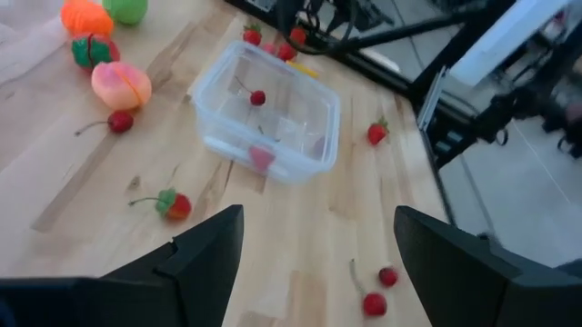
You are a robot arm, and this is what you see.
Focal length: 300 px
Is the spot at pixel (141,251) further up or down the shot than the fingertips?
Down.
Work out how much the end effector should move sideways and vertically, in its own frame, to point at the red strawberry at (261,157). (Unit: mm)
Left: 47 millimeters; down: 48 millimeters.
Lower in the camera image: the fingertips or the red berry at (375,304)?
The red berry at (375,304).
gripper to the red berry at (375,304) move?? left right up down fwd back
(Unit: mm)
Right: 75 millimeters; down: 185 millimeters; forward: 142 millimeters.
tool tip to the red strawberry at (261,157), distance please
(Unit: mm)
229 millimeters.
